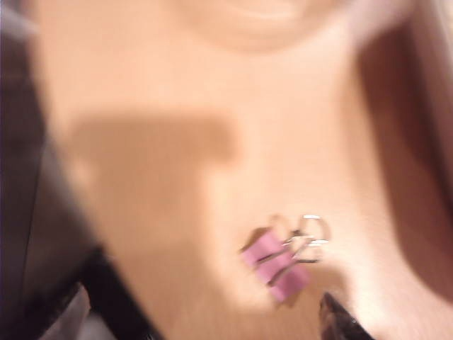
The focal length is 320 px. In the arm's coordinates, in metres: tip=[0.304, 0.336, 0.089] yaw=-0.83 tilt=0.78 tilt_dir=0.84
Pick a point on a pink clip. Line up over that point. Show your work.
Pink clip: at (287, 276)
Where the gripper would land: (221, 277)
Offset right in the picture ≈ 0.028 m
Offset up in the picture ≈ 0.001 m
Picture right, in the arm's axes = (cos(yaw), sin(yaw)) = (cos(-0.83), sin(-0.83)) = (0.675, -0.738)
Picture up, in the arm's axes = (-sin(yaw), cos(yaw)) = (0.738, 0.675)
Move = offset right × picture right + offset up × picture up = 0.028 × (0.675, -0.738) + 0.001 × (0.738, 0.675) = (0.020, -0.020) m
New position = tip + move = (0.304, 0.336) + (0.020, -0.020) = (0.324, 0.316) m
Length of the move = √(0.020² + (-0.020)²) = 0.028 m
Lined up before the move (within 0.02 m)? 0.028 ≥ 0.02, so no
